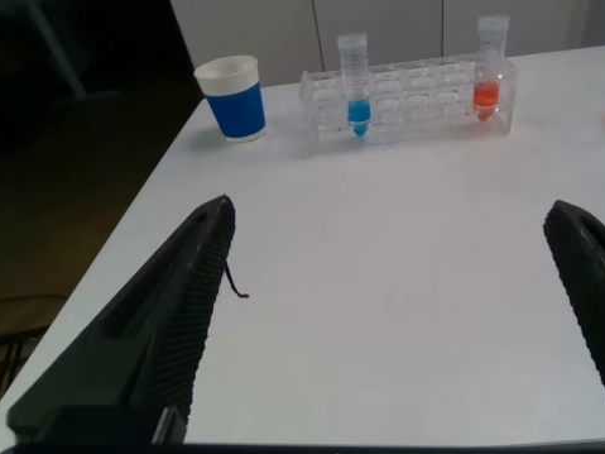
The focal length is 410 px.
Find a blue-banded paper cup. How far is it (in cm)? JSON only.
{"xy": [227, 77], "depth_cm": 47.1}
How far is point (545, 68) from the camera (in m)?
0.597
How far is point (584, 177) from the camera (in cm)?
39.4
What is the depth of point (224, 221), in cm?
11.1
